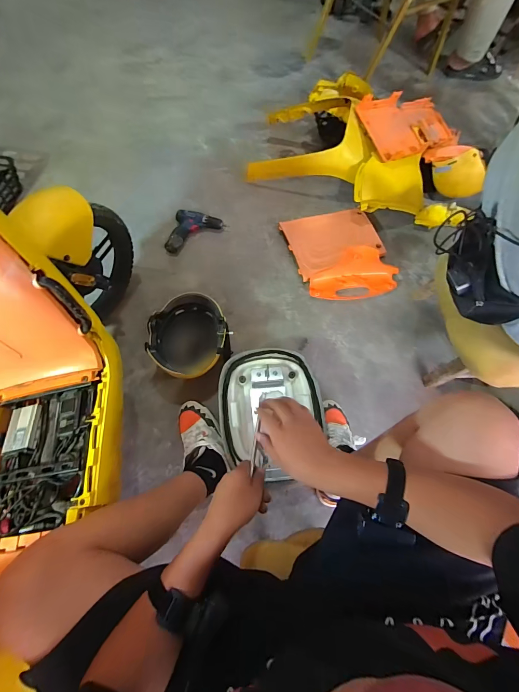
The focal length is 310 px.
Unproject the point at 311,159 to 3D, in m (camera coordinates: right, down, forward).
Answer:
(0.186, -0.672, 1.112)

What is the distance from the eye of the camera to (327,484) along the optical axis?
1.399ft

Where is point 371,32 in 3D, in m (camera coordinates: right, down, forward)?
(0.611, -1.707, 1.681)

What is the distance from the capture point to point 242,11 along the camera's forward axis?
1892 mm

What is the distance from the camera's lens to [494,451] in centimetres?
42.9

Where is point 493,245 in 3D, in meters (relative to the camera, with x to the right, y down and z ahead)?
(0.436, -0.187, 0.576)

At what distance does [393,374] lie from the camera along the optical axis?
0.965 metres

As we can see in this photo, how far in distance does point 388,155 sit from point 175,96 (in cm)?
107.4

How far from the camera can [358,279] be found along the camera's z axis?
42.77 inches

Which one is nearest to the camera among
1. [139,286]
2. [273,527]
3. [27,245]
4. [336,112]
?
[27,245]

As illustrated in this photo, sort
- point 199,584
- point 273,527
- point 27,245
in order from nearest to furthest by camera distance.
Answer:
point 199,584
point 27,245
point 273,527

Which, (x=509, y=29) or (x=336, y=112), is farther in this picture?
(x=509, y=29)

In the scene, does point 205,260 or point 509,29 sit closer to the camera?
point 205,260

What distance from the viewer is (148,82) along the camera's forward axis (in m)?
1.447

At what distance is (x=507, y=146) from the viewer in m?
0.549

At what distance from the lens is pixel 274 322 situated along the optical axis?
1.021 meters

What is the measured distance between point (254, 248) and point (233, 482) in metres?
0.877

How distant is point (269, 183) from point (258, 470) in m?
1.073

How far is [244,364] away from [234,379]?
0.055 meters

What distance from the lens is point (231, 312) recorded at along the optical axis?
1013 millimetres

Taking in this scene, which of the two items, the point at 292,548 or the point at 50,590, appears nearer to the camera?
the point at 50,590

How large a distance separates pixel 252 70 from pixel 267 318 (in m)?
1.445

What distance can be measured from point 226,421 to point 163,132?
131.4 centimetres
